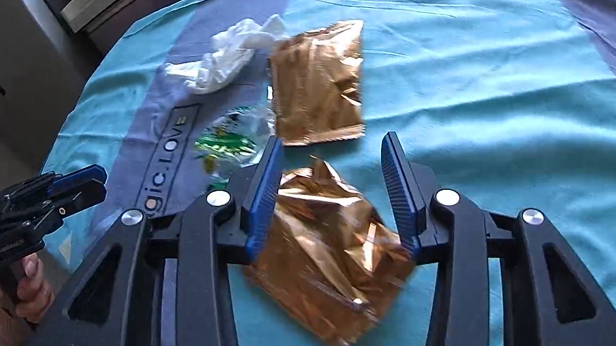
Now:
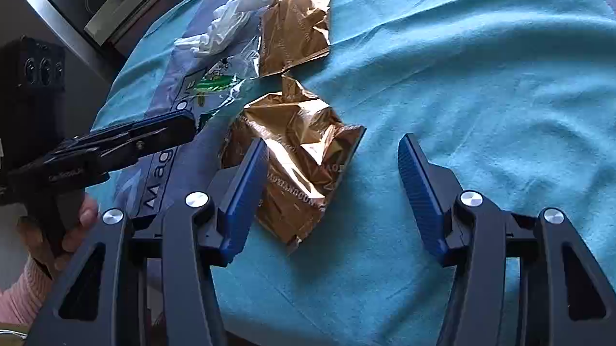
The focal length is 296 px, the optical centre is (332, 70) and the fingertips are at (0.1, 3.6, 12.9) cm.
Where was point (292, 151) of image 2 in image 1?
[332, 252]
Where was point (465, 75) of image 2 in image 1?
[510, 185]
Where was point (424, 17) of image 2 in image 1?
[469, 109]
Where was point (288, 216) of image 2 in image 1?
[327, 315]
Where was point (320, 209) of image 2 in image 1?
[366, 315]
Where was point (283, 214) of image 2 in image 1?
[321, 312]
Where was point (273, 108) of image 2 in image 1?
[308, 200]
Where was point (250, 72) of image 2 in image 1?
[261, 131]
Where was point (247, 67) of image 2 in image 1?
[259, 124]
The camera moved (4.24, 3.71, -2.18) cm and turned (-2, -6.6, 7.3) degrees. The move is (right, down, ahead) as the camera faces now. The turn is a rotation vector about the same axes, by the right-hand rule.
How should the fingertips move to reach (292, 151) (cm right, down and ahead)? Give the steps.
In image 1: (332, 252)
Lens distortion: large, but it has little effect on this depth
Without the rotation = (332, 252) rotated by (2, 6.6, -7.3) degrees = (388, 236)
Parallax in x = 388 - 292 = 96 px
Pixels from centre = 388 - 332 = 56 px
Depth = (focal length × move right - pixels from centre × move ahead) / parallax = (296 × 4.24 - 56 × (-2.18)) / 96 = (1255.04 - (-122.08)) / 96 = 1377.12 / 96 = 14.3 cm
Right of the camera ≈ -2.0 cm
Down from the camera ≈ 4.1 cm
Offset = (right, down, depth) - fingertips = (-2.0, 4.1, 14.3) - (0.1, 3.6, 12.9) = (-2.1, 0.5, 1.4) cm
If I closed now, would that point be between the fingertips? maybe
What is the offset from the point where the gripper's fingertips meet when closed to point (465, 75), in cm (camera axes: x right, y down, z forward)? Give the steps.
In image 1: (510, 185)
Lens distortion: too large to triangulate
Estimated depth ≈ 13.0 cm
Right of the camera ≈ 6.3 cm
Down from the camera ≈ 0.3 cm
Offset = (right, down, depth) - fingertips = (6.3, 0.3, 13.0) - (0.1, 3.6, 12.9) = (6.2, -3.3, 0.1) cm
If I closed now, would that point be between the fingertips? no
